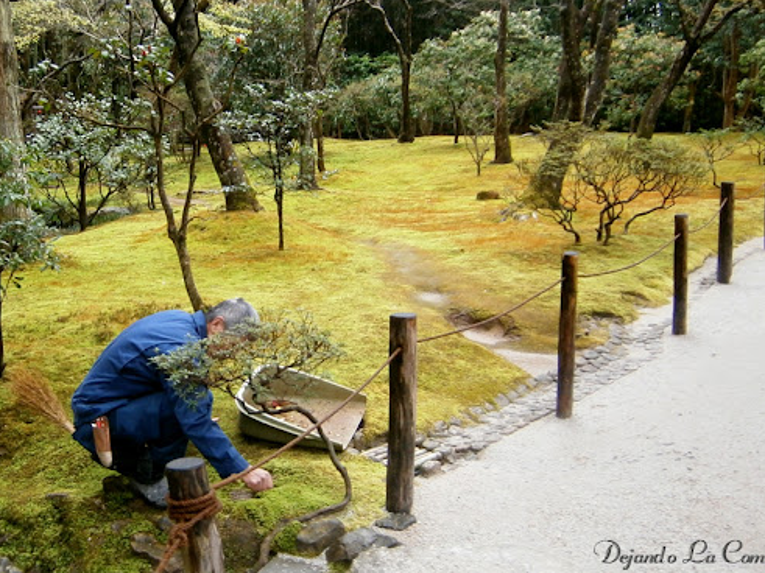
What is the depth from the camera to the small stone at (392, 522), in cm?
360.5
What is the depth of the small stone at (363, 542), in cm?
336.9
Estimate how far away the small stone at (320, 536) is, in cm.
340.2
